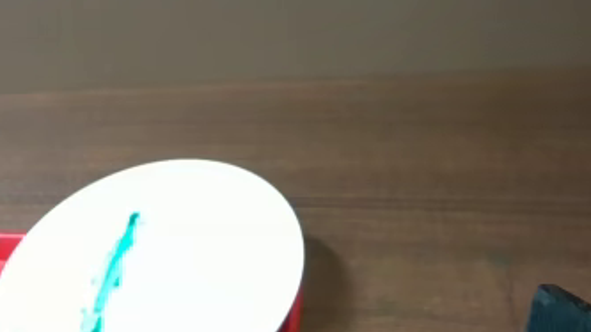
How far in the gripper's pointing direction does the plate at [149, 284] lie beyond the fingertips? Still 7.8 in.
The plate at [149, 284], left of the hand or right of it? Hmm, left.
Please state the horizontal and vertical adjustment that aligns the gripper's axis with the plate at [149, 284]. The gripper should go 2.4 in left and 6.9 in down.
